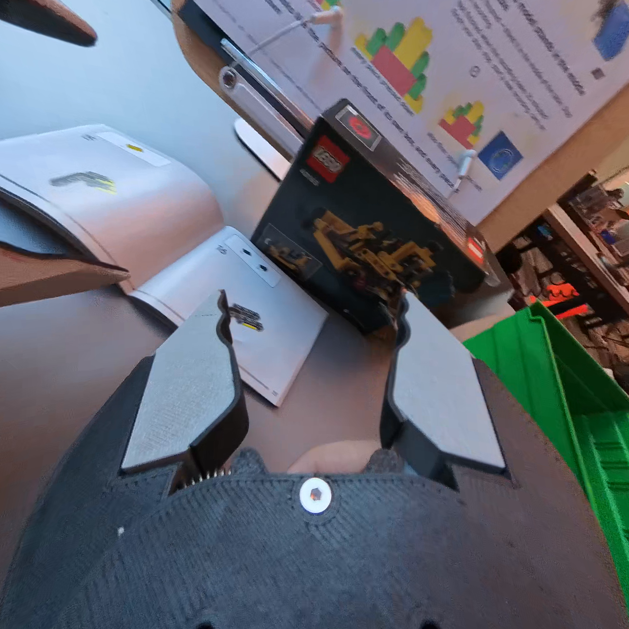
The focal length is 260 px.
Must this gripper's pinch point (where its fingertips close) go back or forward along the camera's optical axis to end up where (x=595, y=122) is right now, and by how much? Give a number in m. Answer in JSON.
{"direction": "forward", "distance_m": 0.057}

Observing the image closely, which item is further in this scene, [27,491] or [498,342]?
[498,342]

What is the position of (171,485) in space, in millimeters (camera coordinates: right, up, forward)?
(-30, -35, 55)

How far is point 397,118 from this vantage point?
8.50 inches

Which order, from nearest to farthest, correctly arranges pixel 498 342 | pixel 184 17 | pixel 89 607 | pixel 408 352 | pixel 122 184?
1. pixel 89 607
2. pixel 408 352
3. pixel 122 184
4. pixel 184 17
5. pixel 498 342

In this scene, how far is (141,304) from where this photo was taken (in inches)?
6.44

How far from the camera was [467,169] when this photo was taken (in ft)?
0.711

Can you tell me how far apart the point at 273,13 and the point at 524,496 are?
303 mm

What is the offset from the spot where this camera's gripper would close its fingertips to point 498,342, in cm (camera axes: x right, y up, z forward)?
(21.1, -4.6, 14.9)

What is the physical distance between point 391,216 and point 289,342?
117 mm

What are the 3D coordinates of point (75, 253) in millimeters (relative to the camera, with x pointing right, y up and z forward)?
(-143, 36, 157)

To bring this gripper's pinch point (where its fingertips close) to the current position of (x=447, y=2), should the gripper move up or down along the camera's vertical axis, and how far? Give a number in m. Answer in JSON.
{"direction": "up", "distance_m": 0.208}

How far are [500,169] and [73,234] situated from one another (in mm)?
311

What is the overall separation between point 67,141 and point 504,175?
0.333 meters

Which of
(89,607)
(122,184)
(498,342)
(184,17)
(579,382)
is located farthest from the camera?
(579,382)

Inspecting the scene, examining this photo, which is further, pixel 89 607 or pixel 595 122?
pixel 595 122

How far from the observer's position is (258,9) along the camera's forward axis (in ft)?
0.636

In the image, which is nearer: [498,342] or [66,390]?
[66,390]

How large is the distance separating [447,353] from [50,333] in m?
0.186

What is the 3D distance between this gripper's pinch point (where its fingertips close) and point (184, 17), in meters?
0.233

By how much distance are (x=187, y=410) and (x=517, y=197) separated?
0.299 m

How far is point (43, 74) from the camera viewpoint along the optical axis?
0.648ft

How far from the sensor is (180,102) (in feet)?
0.882

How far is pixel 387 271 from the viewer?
7.86 inches

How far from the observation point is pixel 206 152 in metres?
0.257

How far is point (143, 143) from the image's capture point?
22.1 centimetres

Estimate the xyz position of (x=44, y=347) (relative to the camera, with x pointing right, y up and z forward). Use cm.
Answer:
(-13.5, -1.6, 13.2)
